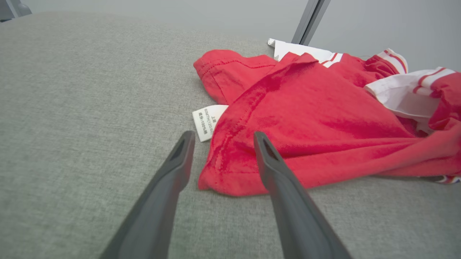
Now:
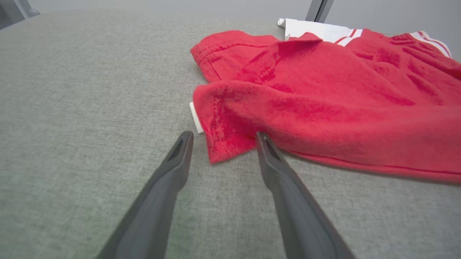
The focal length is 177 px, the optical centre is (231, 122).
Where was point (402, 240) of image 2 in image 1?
[366, 241]
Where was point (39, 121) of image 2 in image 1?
[41, 124]
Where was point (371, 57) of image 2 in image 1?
[350, 81]
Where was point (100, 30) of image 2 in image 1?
[99, 36]
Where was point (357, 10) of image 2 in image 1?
[340, 33]
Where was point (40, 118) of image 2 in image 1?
[41, 122]
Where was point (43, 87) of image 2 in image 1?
[43, 91]
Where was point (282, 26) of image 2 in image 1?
[272, 46]
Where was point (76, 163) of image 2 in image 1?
[79, 167]
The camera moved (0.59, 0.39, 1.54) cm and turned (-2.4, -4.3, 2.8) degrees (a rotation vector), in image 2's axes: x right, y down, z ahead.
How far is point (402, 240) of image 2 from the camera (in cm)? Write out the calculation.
Same point in image 1: (366, 241)
Lens distortion: too large to triangulate
Depth ~ 8.9 cm
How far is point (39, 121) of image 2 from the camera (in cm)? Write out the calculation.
Same point in image 1: (41, 124)
Lens distortion: too large to triangulate
Depth ~ 12.1 cm
